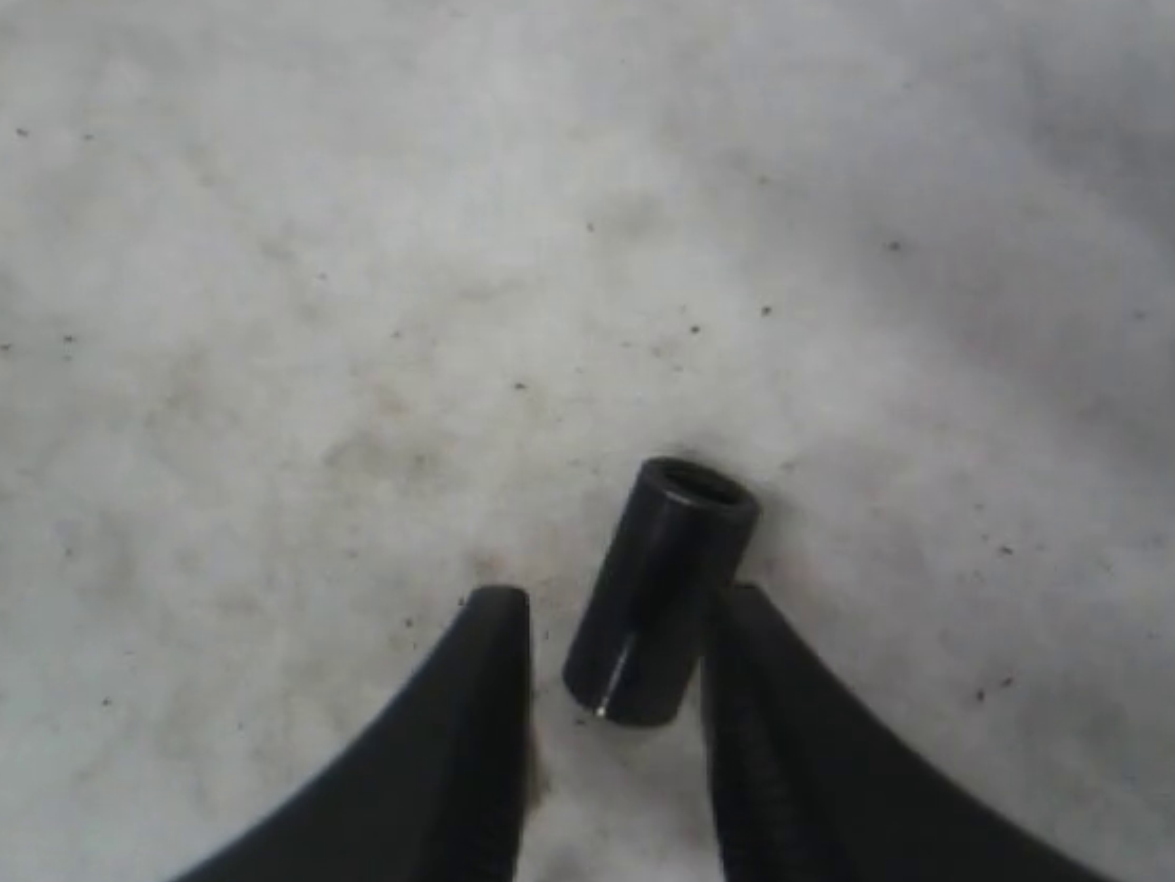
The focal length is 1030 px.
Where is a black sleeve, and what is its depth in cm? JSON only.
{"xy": [663, 579], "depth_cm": 13.9}
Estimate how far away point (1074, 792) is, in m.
0.155
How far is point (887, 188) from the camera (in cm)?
14.3
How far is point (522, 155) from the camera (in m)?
0.146
